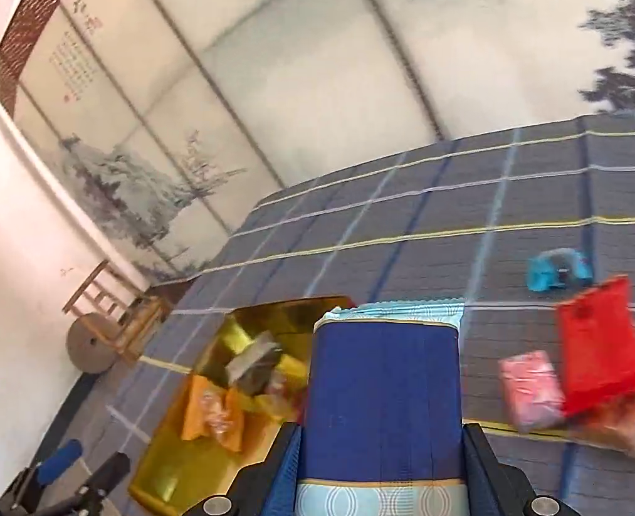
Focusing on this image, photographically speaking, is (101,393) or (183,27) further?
(101,393)

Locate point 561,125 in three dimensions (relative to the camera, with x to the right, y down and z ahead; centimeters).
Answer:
(37.5, -23.5, 50.7)

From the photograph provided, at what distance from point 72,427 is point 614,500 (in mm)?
3411

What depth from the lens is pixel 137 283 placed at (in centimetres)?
225.1

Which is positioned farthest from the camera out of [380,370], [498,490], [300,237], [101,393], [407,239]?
[101,393]

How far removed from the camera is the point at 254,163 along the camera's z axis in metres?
1.16

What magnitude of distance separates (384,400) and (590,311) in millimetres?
210

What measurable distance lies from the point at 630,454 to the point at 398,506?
0.18 m

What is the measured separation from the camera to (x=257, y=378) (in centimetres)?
37.8

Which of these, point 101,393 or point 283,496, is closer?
point 283,496

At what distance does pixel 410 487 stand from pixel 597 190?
414 mm

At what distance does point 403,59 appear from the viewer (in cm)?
73.4

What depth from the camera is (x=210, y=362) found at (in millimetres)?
430

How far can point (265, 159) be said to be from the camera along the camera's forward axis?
3.682 ft

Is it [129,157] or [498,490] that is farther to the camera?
[129,157]

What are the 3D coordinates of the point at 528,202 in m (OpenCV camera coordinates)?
(0.238, -0.073, 0.395)

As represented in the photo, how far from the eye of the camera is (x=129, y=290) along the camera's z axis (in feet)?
7.22

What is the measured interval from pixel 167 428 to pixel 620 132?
0.71m

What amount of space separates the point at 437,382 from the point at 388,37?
0.80 metres

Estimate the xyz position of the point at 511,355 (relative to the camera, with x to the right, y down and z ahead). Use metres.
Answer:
(0.147, 0.071, 0.260)

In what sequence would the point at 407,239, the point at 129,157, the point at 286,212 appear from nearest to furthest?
the point at 407,239 → the point at 286,212 → the point at 129,157

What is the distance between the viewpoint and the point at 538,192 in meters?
0.40

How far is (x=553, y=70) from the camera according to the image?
578mm
